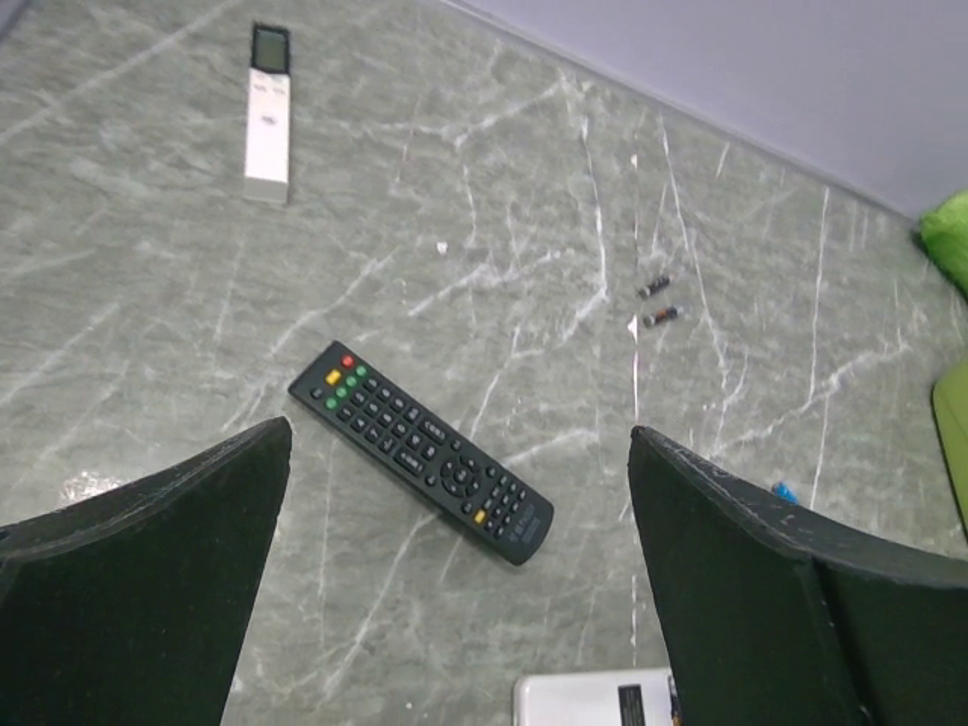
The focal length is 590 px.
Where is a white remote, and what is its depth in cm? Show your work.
Location: (266, 136)
Endpoints: (249, 113), (289, 115)
Size in pixels = sqrt((289 - 249)^2 + (115 - 113)^2) = 40 px
Real size ≈ 2.8 cm
Distance = focal length * real size / size in pixels = 590 * 2.8 / 40 = 41.3 cm
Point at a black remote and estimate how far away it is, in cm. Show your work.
Location: (341, 386)
Endpoints: (310, 365), (542, 542)
Size in pixels = sqrt((542 - 310)^2 + (542 - 365)^2) = 292 px
Real size ≈ 18.5 cm
Distance = focal length * real size / size in pixels = 590 * 18.5 / 292 = 37.4 cm
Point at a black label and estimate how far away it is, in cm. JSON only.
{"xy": [629, 694], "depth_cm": 36.5}
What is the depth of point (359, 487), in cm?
37.3
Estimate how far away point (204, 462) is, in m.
0.112
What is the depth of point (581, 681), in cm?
35.9
